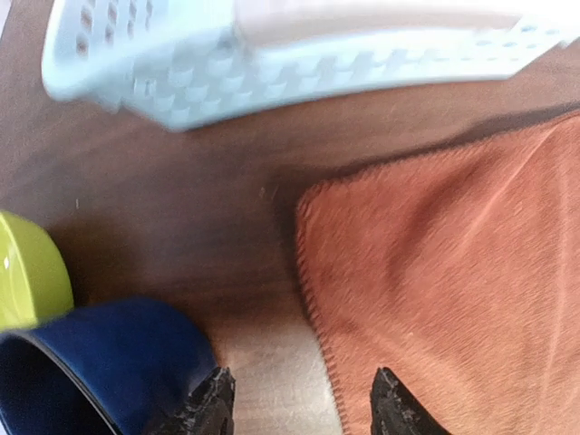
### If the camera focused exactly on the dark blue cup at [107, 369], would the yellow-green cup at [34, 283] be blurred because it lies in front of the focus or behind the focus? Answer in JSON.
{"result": "behind the focus"}

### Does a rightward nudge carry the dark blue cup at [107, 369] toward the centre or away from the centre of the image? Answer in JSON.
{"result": "toward the centre"}

